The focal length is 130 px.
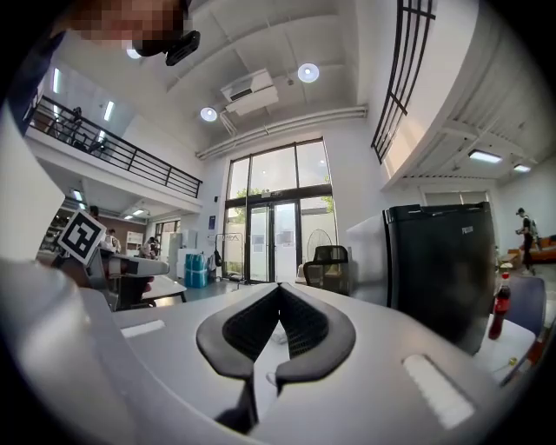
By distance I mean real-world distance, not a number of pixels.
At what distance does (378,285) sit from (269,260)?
3.496 meters

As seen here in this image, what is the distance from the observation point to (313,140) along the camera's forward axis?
3.746m

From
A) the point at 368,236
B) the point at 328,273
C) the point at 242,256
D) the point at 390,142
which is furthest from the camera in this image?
the point at 242,256

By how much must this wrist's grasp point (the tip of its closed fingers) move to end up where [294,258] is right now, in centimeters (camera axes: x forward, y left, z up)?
(323.8, -37.1, -96.6)

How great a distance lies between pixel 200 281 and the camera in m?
2.978

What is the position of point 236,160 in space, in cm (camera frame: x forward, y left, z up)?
(470.5, 168.6, 230.8)

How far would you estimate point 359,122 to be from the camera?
9.908 ft

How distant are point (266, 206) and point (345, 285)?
10.476 feet

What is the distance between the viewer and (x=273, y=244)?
360.5 cm

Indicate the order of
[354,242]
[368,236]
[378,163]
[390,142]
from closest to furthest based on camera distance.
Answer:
1. [368,236]
2. [354,242]
3. [390,142]
4. [378,163]

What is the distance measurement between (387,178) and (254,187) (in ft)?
12.003

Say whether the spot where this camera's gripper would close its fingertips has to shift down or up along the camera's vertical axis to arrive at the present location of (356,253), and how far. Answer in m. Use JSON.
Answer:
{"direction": "down", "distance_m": 0.063}

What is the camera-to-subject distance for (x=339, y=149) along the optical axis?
3147 mm

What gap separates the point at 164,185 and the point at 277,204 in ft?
12.334

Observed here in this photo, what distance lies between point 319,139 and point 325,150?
611 mm

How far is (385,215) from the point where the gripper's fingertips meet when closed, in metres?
0.256

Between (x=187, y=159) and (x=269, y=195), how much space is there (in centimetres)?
366.4

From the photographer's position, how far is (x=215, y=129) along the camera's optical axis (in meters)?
4.445

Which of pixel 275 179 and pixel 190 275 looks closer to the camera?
pixel 190 275

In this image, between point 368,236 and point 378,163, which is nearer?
point 368,236

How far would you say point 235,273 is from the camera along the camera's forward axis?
12.374 feet

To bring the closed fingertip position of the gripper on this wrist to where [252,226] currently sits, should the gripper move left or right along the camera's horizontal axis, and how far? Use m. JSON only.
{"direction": "left", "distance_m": 0.842}

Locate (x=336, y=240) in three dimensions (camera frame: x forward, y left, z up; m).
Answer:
(2.959, -1.343, -0.490)

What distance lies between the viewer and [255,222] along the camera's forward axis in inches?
155.00

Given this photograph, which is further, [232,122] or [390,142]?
[232,122]

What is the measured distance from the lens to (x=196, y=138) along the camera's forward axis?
14.165 feet

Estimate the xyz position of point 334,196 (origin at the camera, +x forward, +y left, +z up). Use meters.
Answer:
(2.998, -1.294, 0.550)
